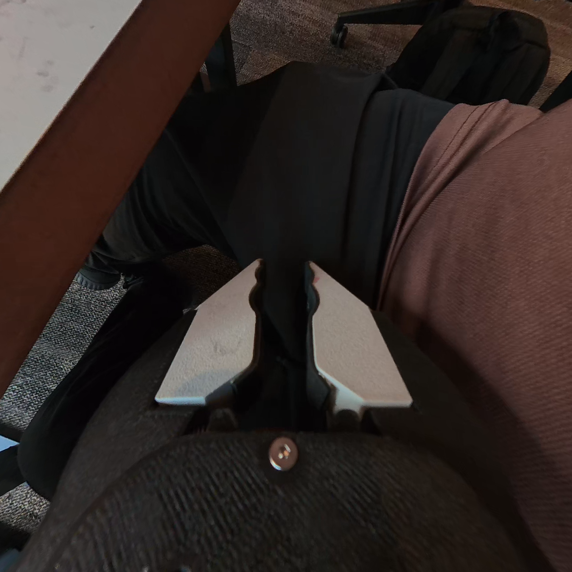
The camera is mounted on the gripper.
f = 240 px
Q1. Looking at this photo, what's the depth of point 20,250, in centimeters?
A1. 6.5

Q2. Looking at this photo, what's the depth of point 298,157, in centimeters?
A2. 18.0

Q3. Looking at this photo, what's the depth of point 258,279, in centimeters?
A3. 11.5

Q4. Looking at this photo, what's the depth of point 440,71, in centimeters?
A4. 47.6

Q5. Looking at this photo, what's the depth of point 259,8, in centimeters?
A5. 97.2

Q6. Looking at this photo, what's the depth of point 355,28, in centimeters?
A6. 98.8

